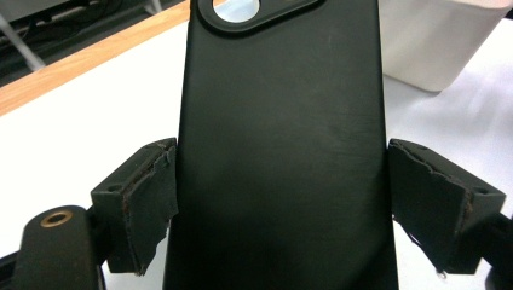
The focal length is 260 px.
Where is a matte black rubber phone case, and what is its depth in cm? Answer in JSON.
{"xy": [282, 226], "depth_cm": 8.2}
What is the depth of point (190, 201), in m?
0.083
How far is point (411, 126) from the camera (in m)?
0.258
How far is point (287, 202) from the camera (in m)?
0.083
